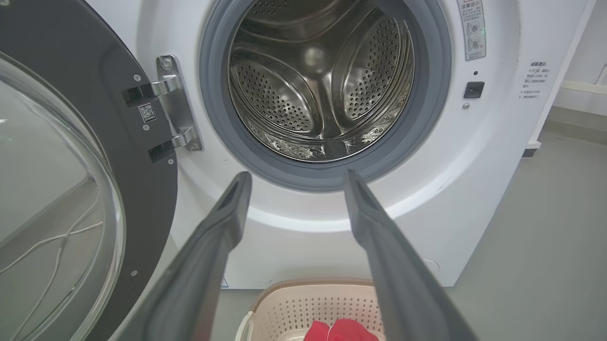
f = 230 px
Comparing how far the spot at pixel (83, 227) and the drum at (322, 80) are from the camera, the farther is the drum at (322, 80).
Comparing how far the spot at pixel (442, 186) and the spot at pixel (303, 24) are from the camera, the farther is the spot at pixel (303, 24).
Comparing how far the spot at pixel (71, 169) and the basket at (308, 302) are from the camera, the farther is the basket at (308, 302).
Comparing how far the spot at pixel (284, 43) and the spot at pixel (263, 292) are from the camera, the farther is the spot at pixel (284, 43).
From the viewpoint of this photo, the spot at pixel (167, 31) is 29.3 cm away.
